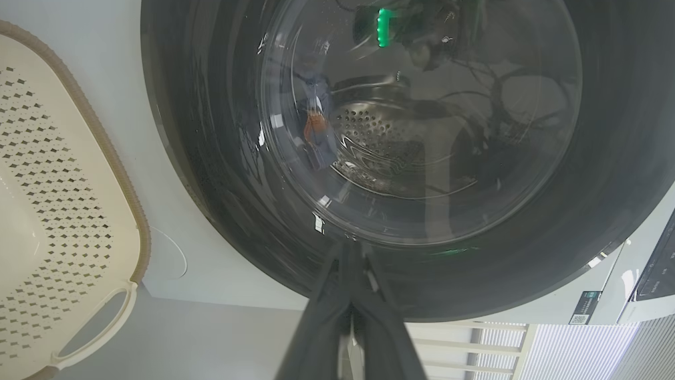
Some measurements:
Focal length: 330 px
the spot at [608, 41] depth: 0.233 m.
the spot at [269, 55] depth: 0.305 m.
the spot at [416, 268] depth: 0.360 m.
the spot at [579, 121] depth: 0.268 m.
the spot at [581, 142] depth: 0.270 m.
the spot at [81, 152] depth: 0.367 m.
